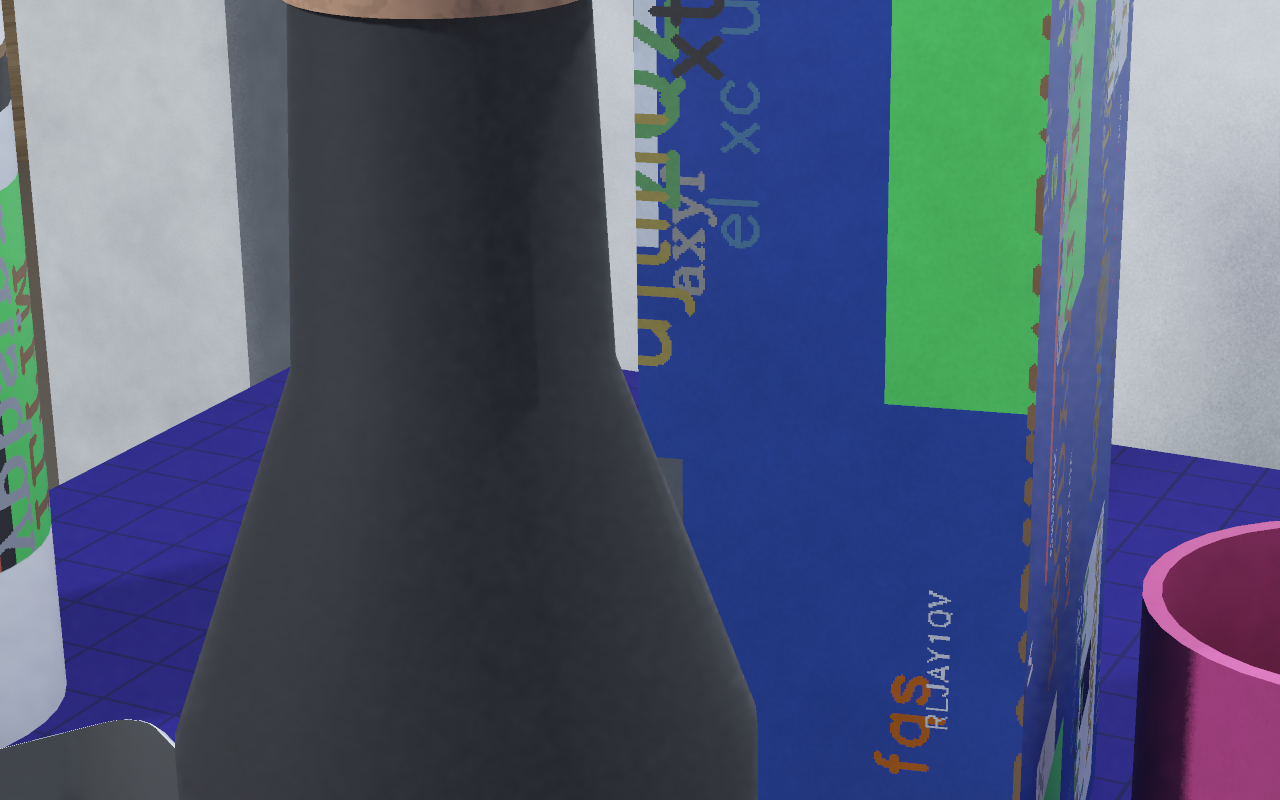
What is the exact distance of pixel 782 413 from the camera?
0.372 m

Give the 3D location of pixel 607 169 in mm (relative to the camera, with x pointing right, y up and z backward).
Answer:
(-11, 77, -863)

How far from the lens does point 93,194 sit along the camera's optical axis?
5.017ft

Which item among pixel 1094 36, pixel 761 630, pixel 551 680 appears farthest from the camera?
pixel 1094 36

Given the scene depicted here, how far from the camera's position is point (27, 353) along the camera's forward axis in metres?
0.559

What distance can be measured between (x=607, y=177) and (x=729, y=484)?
0.495m

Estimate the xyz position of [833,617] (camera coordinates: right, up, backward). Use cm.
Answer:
(2.8, -3.2, -38.0)

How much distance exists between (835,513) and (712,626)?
116 millimetres

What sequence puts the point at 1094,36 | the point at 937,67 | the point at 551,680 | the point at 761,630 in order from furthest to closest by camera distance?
the point at 1094,36
the point at 761,630
the point at 937,67
the point at 551,680

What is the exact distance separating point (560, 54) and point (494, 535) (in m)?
0.045

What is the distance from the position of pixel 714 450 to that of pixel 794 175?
4.3cm

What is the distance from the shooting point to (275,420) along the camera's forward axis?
0.255 m

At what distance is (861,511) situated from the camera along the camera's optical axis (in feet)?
1.226

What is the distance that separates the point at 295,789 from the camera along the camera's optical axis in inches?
9.62

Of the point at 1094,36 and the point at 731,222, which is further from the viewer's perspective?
the point at 1094,36

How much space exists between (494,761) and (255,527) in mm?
34

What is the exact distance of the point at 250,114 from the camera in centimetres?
148.1

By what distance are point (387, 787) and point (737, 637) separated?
5.87 inches

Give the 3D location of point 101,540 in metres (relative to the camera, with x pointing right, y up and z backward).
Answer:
(-0.141, -0.037, -0.678)

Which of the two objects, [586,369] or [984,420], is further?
[984,420]

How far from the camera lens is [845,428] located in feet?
1.214

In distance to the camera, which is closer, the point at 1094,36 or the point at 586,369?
the point at 586,369

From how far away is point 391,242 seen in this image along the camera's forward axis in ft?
0.776
